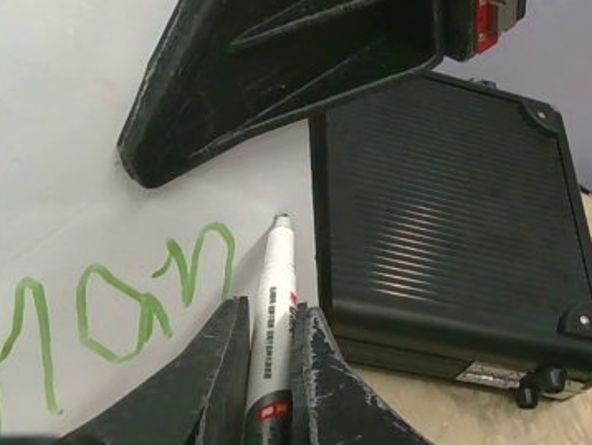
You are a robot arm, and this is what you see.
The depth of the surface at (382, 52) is 16 cm.
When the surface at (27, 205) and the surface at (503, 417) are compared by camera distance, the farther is the surface at (503, 417).
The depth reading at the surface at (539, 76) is 51 cm.
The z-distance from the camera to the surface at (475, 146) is 40 cm.
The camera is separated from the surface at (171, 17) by 14 cm.
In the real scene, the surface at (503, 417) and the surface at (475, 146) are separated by 16 cm, point to point.
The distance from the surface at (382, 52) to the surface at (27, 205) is 9 cm.
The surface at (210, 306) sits 19 cm from the camera.
